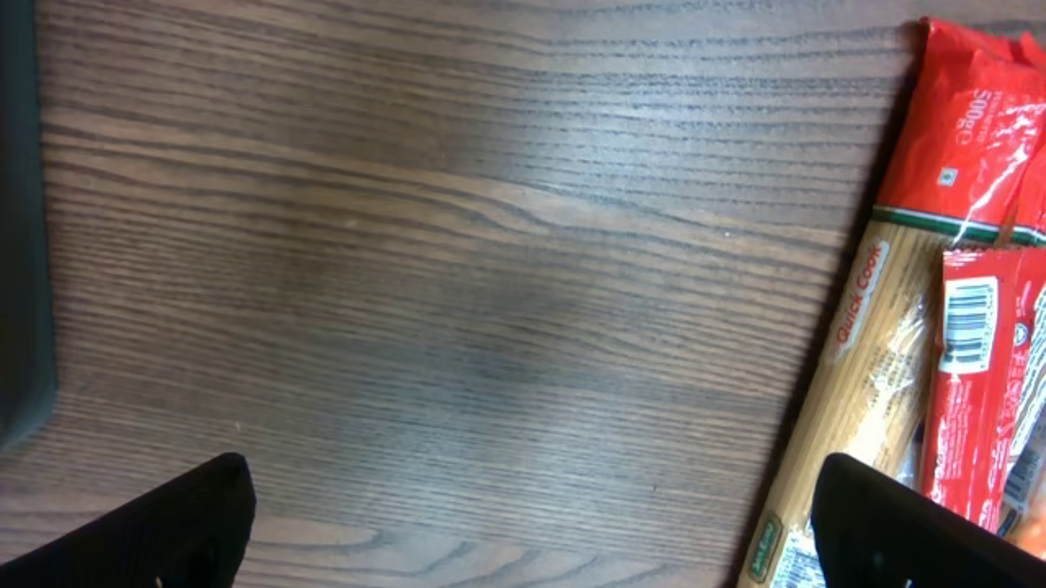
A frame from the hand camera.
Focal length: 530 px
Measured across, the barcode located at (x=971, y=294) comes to 0.7 in.
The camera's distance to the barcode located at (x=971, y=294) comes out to 6.8 in.
